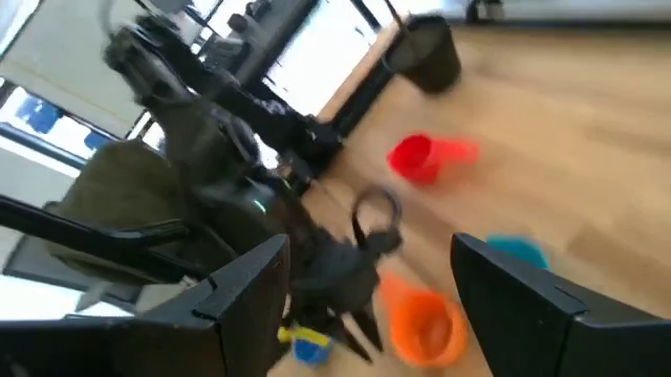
### Determine the left-right offset of the orange cup at pixel x=430, y=329 from the fingertips. No need to be exact. Spell it out.
Ten centimetres to the right.

### With 13 centimetres more along my pointing direction, would I still be short of the orange cup at pixel x=430, y=329? True or false?
True.

### Looking at the wrist camera feed, what's the up/down separation between the orange cup at pixel x=430, y=329 and the gripper's pointing line? No need to be exact. Spell it out.
Twenty-five centimetres down.

